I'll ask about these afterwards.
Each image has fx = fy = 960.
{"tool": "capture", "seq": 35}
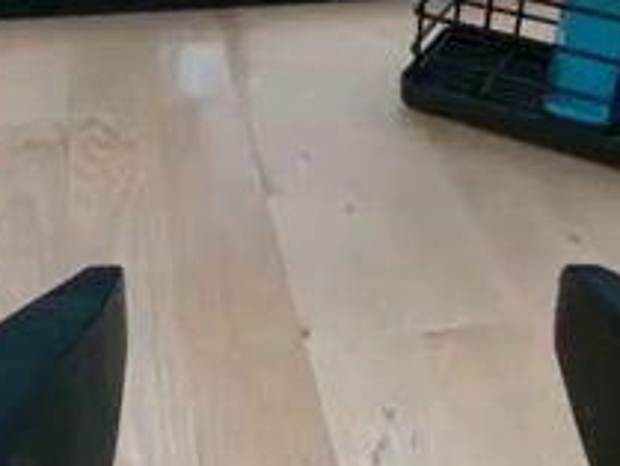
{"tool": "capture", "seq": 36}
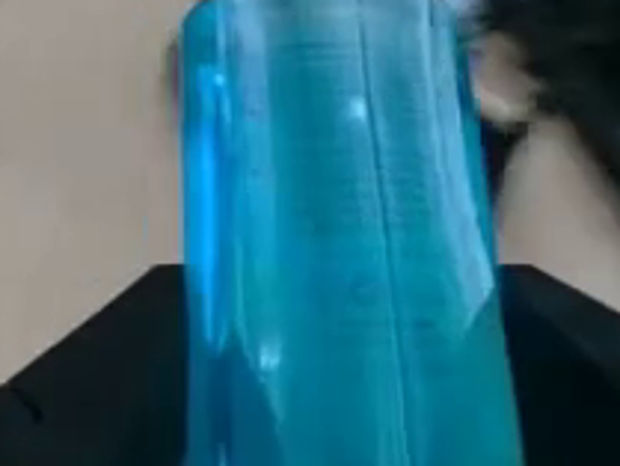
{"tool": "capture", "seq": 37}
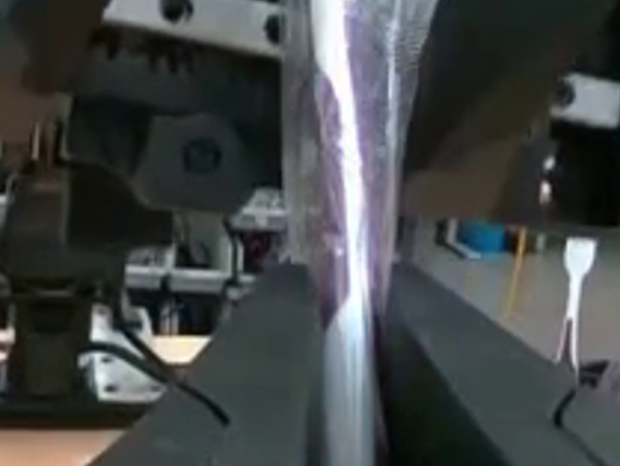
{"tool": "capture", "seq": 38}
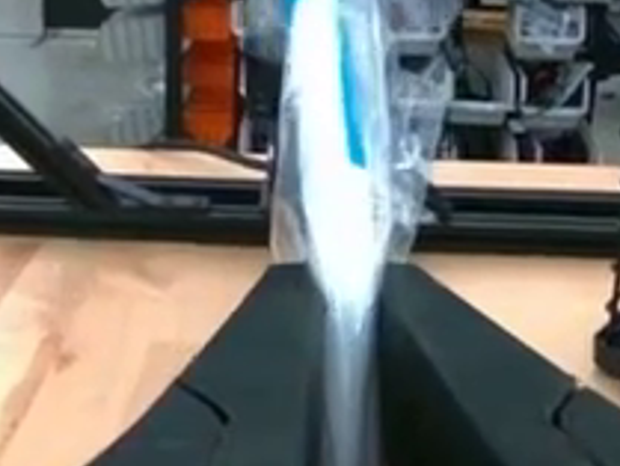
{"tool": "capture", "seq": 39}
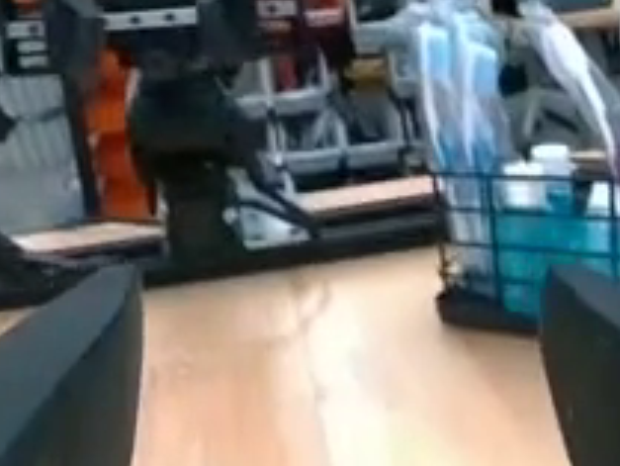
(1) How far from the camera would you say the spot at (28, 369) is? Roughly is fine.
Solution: 8cm
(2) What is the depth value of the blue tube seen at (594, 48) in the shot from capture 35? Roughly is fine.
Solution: 47cm
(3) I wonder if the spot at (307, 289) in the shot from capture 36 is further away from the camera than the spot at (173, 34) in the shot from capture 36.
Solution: no
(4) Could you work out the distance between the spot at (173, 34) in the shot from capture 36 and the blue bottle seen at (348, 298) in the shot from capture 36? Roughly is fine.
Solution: 37cm
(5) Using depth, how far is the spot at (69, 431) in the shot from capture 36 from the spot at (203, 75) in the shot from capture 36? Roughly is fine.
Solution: 6cm
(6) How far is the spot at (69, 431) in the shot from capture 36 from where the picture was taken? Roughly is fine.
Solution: 7cm
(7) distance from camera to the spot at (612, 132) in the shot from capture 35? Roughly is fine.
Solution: 49cm
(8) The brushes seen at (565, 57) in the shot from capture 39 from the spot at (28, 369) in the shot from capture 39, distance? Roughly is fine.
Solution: 48cm
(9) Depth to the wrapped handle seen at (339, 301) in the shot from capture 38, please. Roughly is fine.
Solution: 10cm
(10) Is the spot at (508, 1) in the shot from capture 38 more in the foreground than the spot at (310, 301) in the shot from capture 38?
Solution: no
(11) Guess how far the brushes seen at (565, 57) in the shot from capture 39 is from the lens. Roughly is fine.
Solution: 52cm
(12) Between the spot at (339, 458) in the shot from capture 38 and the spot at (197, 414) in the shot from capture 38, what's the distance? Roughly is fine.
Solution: 3cm
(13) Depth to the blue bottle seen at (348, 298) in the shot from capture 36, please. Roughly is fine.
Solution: 10cm
